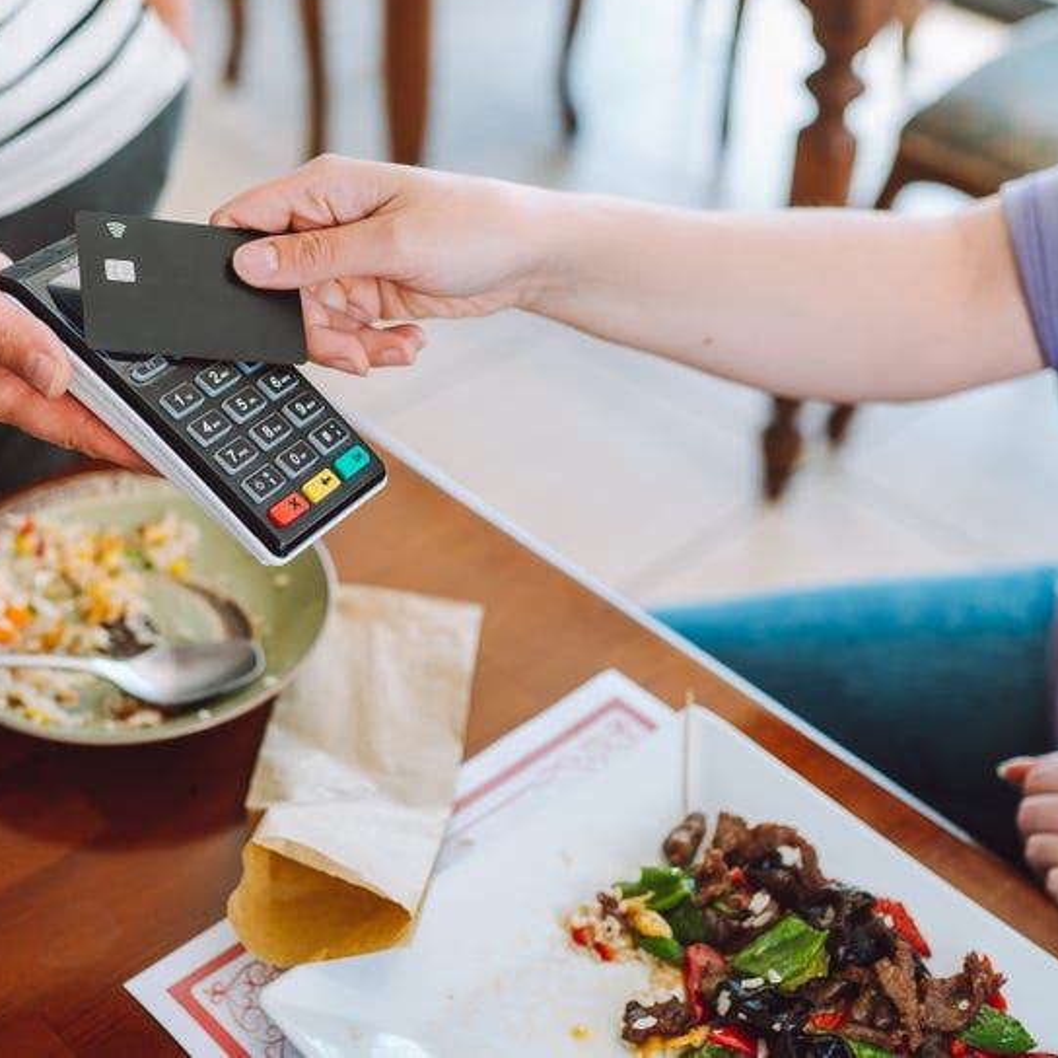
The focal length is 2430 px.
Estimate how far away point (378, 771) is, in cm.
98.8
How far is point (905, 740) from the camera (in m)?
1.158
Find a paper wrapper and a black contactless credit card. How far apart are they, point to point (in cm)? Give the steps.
Paper wrapper: pixel (356, 780), depth ≈ 98.2 cm
Black contactless credit card: pixel (179, 294), depth ≈ 95.4 cm
Offset across the image ≈ 20.7 cm
Depth offset = 98.2 - 95.4 = 2.8 cm
Distance = √(offset across the image² + depth offset²) = √(20.7² + 2.8²) = 20.9 cm
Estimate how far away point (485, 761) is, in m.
1.001
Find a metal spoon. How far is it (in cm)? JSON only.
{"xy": [121, 671], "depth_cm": 101.2}
